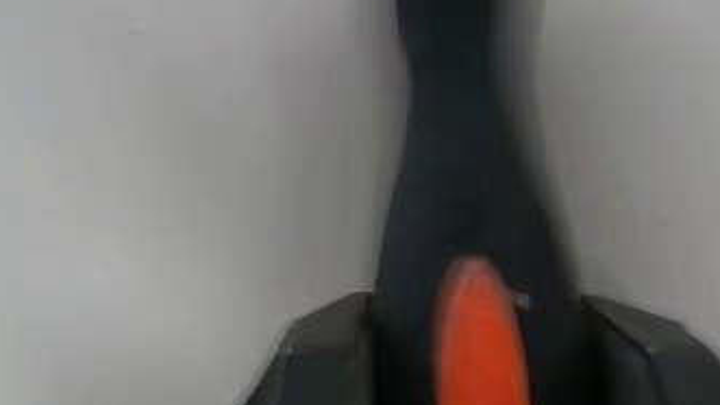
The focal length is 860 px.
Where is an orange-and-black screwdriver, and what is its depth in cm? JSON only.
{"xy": [483, 388], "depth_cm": 8.5}
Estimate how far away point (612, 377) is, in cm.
8.9
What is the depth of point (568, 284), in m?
0.094
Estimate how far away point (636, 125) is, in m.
0.100
